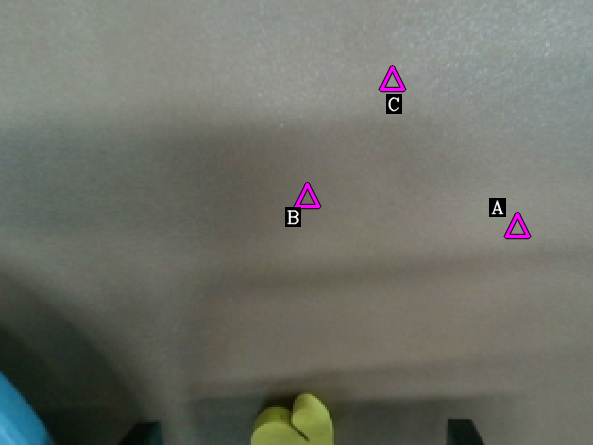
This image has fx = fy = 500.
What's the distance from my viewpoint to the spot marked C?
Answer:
approximately 128 mm
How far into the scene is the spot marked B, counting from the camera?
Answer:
approximately 137 mm
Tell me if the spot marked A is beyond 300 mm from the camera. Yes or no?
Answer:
no
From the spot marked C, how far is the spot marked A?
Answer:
approximately 53 mm
